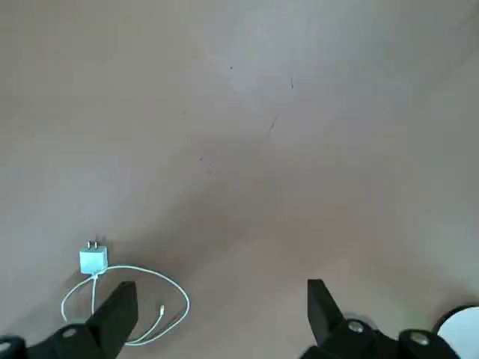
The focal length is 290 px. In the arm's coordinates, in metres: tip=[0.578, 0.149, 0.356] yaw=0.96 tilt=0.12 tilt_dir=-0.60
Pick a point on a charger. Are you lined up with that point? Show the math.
Charger: at (93, 259)
Where the gripper would land: (235, 164)
Gap right in the picture ≈ -0.252 m
Gap up in the picture ≈ -0.162 m
Picture right, in the arm's axes = (cos(yaw), sin(yaw)) = (cos(0.96), sin(0.96)) = (0.574, 0.819)
Picture up, in the arm's axes = (-sin(yaw), cos(yaw)) = (-0.819, 0.574)
Move = gap right * picture right + gap up * picture up = -0.252 * (0.574, 0.819) + (-0.162) * (-0.819, 0.574) = (-0.012, -0.299) m
New position = tip + move = (0.578, 0.149) + (-0.012, -0.299) = (0.566, -0.150) m
Length of the move = sqrt((-0.012)^2 + (-0.299)^2) = 0.299 m
Lined up (within 0.02 m)? 0.299 >= 0.02, so no
